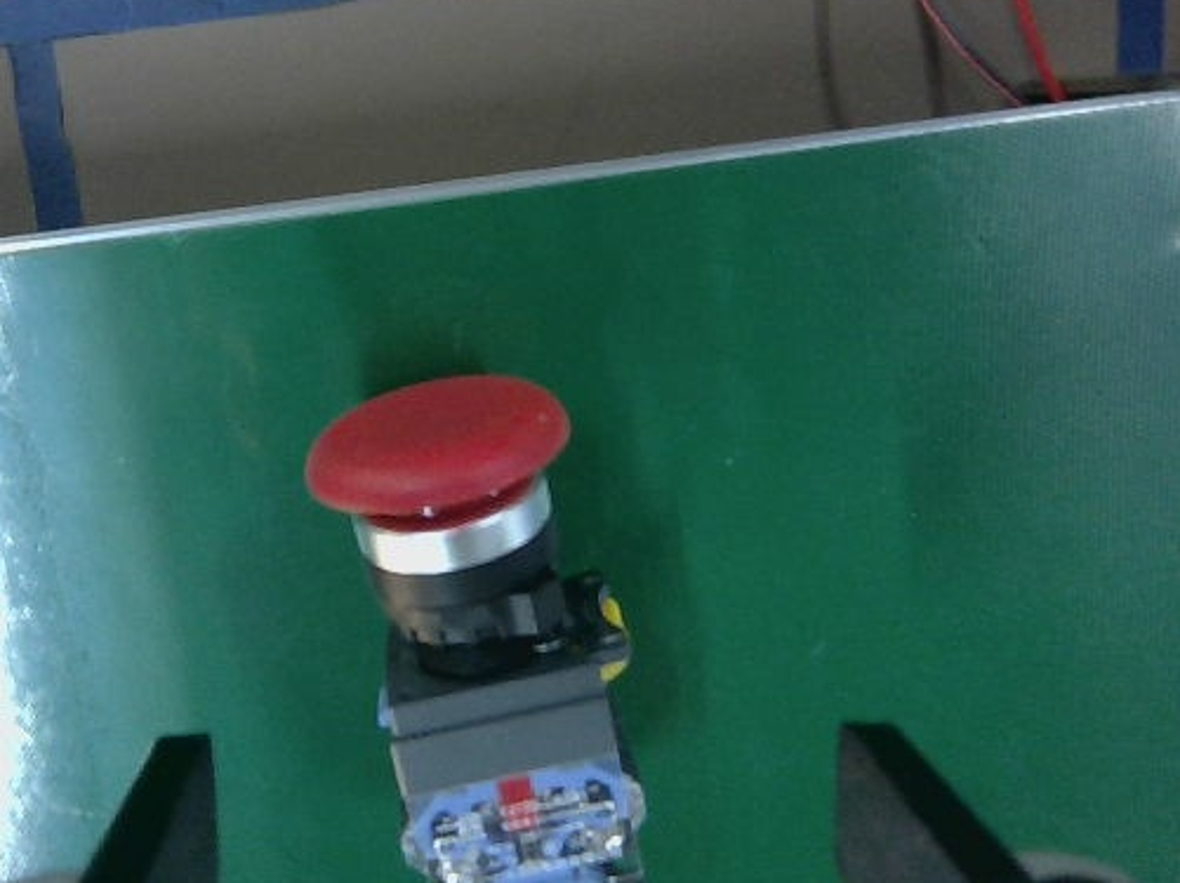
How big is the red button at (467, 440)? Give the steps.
Physical size ≈ 3.9 cm
Edge pixels: (308, 475), (566, 419)
Size in the image = √((566 − 308)² + (475 − 419)²) = 264 px
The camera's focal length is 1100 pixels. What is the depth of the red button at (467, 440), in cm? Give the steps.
Distance from the camera = focal length × physical size / size in the image = 1100 × 3.9 / 264 = 16.2 cm
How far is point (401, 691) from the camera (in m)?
0.16
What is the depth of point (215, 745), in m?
0.19
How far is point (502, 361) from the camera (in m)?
0.18
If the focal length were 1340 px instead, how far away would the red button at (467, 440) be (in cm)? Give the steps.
Distance from the camera = focal length × physical size / size in the image = 1340 × 3.9 / 264 = 19.8 cm
